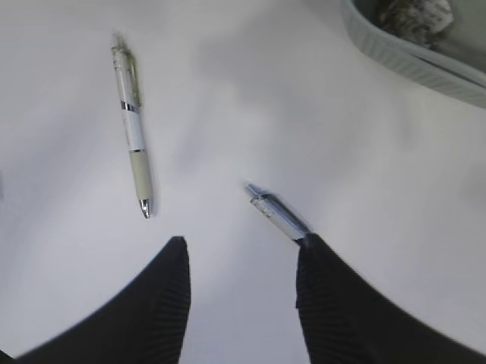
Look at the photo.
Query: Putting the grey pen near (277,214) and the cream pen near (130,125) in a lunchbox without changing their sideways order in the image, on which side does the grey pen near (277,214) end up: left or right?
Result: Right
Query: With the origin at the grey pen near (277,214) and x increasing to the left in the image, is the cream pen near (130,125)'s x coordinate negative or positive?
Result: Positive
Query: If something struck the green basket near (410,57) on its right as seen in the photo, would the green basket near (410,57) move toward the middle or the edge of the frame?
Result: The middle
